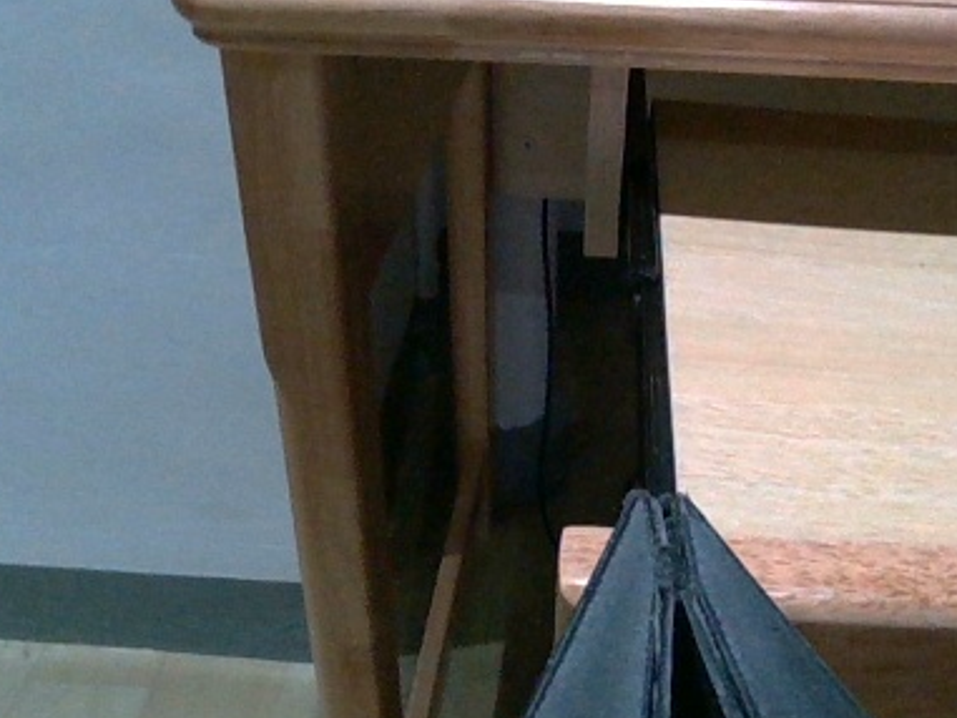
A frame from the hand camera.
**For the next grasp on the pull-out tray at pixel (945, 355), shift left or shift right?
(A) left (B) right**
B

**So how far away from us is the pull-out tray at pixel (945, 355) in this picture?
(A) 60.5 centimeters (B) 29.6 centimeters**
B

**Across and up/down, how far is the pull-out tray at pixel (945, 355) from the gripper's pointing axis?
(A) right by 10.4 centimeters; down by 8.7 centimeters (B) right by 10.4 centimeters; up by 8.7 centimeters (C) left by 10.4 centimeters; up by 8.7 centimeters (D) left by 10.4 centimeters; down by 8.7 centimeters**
A

